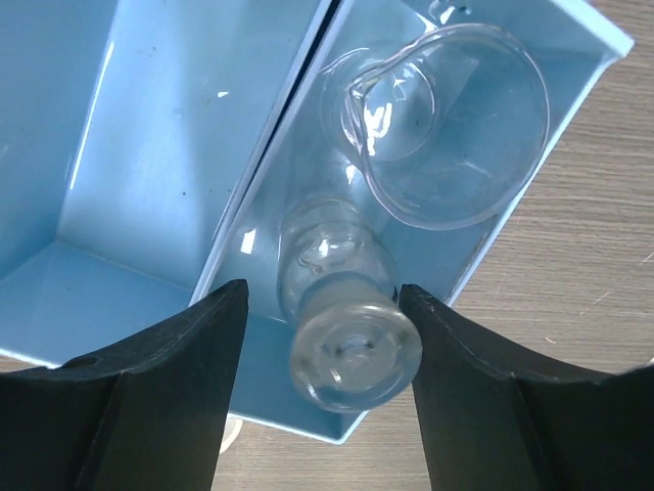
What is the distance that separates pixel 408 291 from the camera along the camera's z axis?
0.138 metres

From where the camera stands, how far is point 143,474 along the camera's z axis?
76 mm

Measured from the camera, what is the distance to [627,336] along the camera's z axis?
9.57 inches

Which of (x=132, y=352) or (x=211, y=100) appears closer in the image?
(x=132, y=352)

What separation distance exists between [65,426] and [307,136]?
0.144 meters

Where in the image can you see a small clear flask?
[342,306]

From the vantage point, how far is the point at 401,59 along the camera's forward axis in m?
0.161

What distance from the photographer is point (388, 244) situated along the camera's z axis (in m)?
0.186

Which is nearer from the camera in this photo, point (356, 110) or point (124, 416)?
point (124, 416)

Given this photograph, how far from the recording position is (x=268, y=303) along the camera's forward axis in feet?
0.686

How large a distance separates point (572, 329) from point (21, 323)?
272 millimetres

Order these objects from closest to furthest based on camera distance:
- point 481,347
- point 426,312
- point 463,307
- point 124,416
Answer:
point 124,416 < point 481,347 < point 426,312 < point 463,307

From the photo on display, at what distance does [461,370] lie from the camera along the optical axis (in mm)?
84

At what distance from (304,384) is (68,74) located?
136 mm

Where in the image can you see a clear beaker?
(451, 123)

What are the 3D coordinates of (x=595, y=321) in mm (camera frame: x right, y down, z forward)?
(159, 46, 236)

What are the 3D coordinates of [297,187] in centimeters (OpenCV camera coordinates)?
(-1.4, -2.6, 18.4)

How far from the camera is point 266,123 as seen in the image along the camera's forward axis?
17.3 centimetres

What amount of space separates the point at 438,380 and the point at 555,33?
0.105 m
